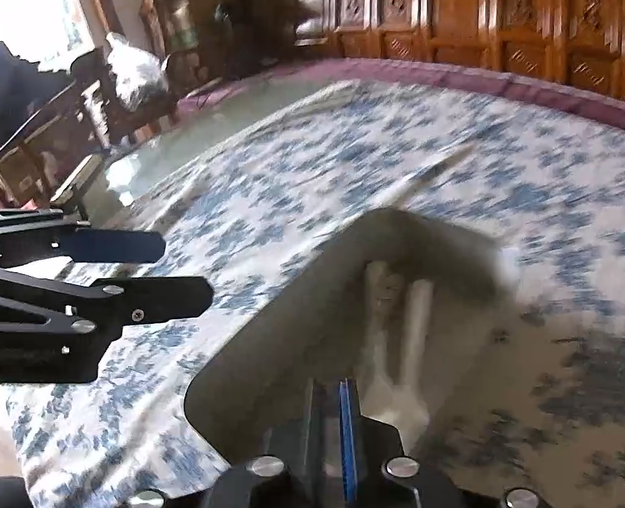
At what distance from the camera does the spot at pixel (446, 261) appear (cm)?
27.4 cm
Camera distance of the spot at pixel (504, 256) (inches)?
9.0 in
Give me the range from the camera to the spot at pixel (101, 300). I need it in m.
0.116 m
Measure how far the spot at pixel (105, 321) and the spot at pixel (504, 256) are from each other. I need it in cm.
22.6 cm
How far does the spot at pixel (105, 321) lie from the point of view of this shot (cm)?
11.7 cm
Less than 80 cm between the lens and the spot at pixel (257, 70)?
No
